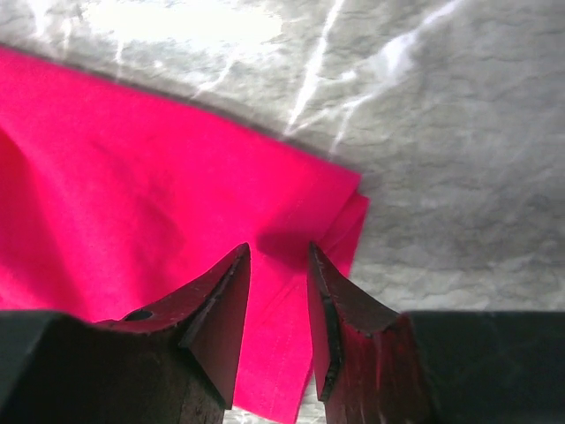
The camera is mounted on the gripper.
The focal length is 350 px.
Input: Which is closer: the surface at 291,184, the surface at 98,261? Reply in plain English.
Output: Looks like the surface at 291,184.
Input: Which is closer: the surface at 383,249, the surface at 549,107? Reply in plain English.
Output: Looks like the surface at 549,107.
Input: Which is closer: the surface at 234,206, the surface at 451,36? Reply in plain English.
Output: Looks like the surface at 451,36.
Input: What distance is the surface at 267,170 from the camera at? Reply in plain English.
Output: I'd say 14.7 centimetres.
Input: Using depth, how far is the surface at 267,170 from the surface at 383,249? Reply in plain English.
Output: Straight line: 6.5 centimetres.
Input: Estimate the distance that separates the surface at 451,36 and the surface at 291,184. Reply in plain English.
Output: roughly 8.0 centimetres
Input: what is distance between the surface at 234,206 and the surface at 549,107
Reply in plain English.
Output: 12.9 centimetres
